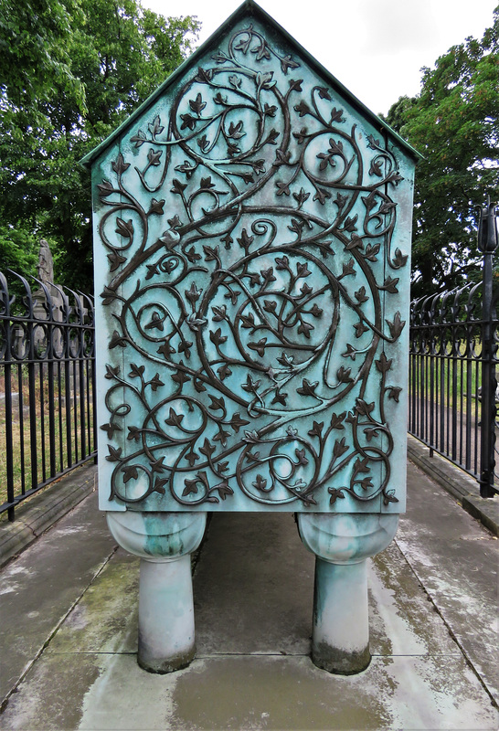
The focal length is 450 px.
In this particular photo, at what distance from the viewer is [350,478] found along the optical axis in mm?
1853

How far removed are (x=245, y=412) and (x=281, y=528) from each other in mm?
1955

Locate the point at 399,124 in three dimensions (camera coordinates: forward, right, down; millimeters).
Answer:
(19031, 6360, -10187)

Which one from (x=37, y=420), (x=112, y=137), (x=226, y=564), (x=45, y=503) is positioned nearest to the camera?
(x=112, y=137)

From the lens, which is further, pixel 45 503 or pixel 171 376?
pixel 45 503

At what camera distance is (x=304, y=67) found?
1.75 meters

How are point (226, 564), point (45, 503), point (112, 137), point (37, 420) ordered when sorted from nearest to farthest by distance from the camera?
1. point (112, 137)
2. point (226, 564)
3. point (45, 503)
4. point (37, 420)

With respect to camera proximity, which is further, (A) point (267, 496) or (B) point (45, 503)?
(B) point (45, 503)

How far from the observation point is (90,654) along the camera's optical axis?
208cm

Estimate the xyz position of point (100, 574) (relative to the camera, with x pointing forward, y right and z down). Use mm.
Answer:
(2854, -948, 1325)

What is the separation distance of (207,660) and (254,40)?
2.60m

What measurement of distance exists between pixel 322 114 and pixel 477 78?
573 inches

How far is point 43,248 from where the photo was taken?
11.8 metres

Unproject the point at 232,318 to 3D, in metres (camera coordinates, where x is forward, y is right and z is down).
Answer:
(1.82, -0.07, -0.19)

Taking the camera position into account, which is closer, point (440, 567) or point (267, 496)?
point (267, 496)

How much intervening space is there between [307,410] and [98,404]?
85 centimetres

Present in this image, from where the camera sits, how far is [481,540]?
3295 mm

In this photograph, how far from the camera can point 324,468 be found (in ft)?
6.08

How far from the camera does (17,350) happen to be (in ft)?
11.4

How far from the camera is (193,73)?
1759 millimetres

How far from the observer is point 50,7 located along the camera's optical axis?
21.5 feet

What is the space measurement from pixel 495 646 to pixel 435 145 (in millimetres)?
15207

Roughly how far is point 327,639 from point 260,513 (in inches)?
72.9
